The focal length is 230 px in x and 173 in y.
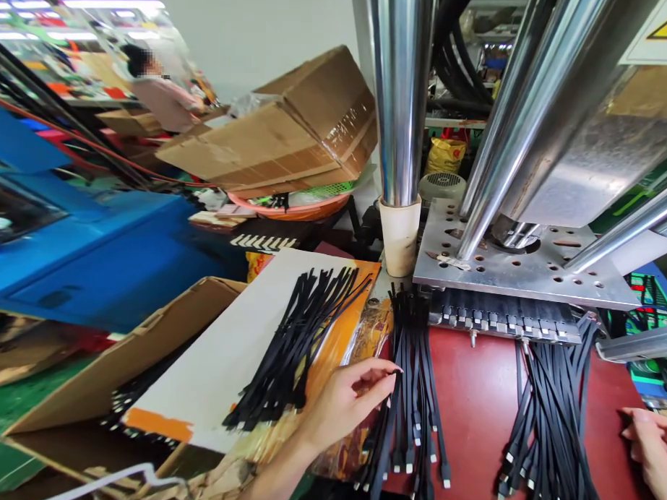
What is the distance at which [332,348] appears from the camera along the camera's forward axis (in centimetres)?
39.3

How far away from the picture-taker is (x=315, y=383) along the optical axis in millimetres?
362

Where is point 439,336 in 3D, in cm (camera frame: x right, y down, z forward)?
(18.2, 20.2, 36.4)

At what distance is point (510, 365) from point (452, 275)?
0.241 m

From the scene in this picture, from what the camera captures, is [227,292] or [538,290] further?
[227,292]

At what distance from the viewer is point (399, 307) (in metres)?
0.421

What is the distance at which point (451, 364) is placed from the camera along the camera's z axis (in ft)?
1.086

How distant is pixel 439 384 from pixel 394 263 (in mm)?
262

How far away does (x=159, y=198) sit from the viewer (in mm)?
884

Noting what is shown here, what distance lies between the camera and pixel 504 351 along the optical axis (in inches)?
12.53

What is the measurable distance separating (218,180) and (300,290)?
0.424 meters

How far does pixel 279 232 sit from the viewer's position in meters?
0.703

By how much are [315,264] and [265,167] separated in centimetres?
28.7

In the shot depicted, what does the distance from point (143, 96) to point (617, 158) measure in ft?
8.380

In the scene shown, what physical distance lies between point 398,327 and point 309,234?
0.418 metres

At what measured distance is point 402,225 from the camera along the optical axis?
1.050 feet

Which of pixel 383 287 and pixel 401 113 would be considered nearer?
pixel 401 113

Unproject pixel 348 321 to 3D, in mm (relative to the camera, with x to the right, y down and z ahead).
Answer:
(30, 169, 420)

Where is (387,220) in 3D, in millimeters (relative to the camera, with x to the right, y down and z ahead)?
(79, -57, 325)

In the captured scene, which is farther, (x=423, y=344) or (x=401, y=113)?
(x=423, y=344)

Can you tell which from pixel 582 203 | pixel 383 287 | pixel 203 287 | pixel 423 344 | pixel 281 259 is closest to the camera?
pixel 582 203

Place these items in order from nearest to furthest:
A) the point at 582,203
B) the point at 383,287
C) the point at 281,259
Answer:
the point at 582,203 < the point at 383,287 < the point at 281,259

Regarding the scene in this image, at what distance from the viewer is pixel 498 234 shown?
0.276m
